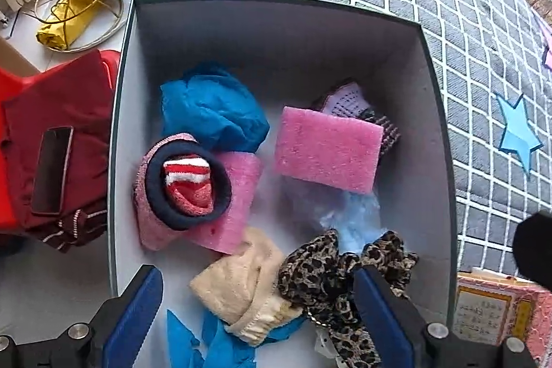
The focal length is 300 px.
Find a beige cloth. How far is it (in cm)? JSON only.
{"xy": [238, 286], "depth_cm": 24.6}
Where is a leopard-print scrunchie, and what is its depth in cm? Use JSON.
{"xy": [329, 278], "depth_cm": 24.5}
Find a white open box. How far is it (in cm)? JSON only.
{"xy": [148, 63], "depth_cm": 23.7}
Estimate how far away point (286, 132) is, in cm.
24.2
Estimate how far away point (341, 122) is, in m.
0.23
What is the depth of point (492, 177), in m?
0.37
